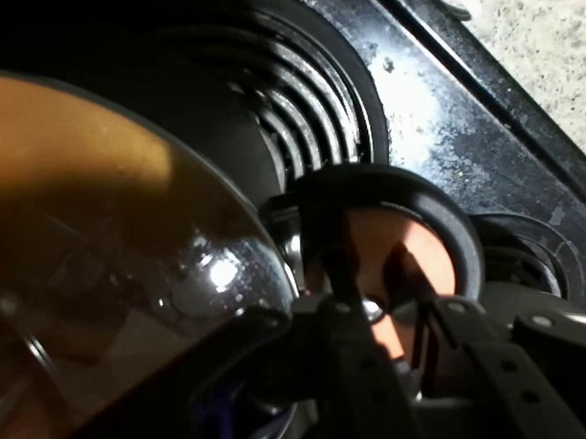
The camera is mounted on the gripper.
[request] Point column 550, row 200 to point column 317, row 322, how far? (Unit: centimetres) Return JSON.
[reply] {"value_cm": 31.1}
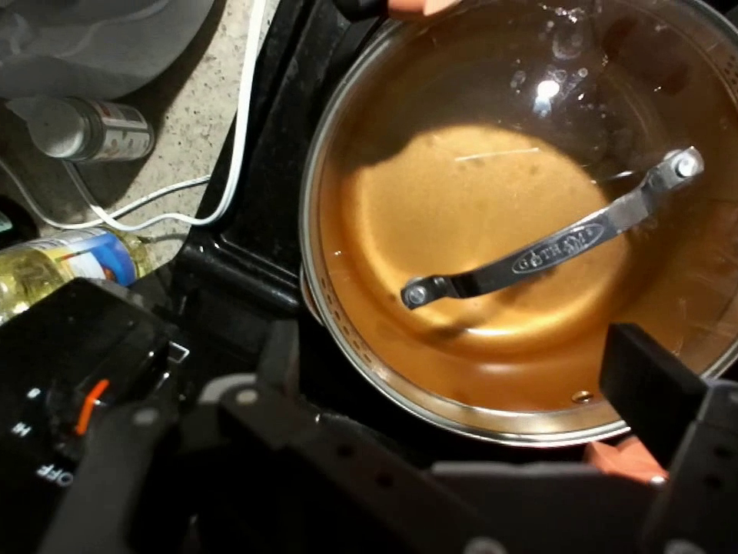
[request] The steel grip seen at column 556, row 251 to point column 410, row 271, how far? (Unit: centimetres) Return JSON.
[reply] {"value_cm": 19.4}
